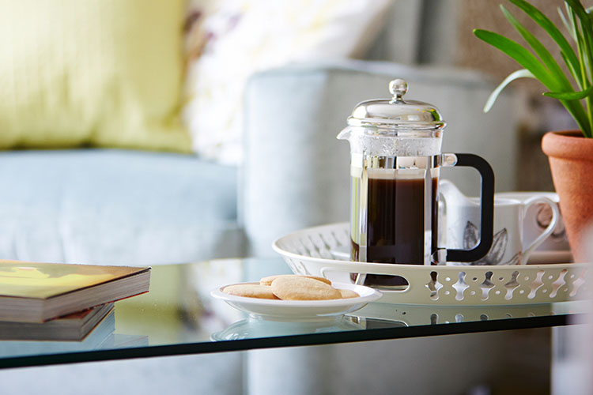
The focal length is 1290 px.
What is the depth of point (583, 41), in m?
1.56
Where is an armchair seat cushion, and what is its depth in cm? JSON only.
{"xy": [54, 212], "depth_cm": 219.6}
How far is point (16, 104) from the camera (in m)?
2.57
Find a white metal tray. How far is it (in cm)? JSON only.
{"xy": [447, 279], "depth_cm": 138.2}
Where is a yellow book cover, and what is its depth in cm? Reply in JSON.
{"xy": [9, 279], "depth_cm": 131.3}
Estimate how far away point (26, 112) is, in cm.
257.7
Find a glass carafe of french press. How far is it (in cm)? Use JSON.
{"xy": [405, 186], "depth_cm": 142.7}
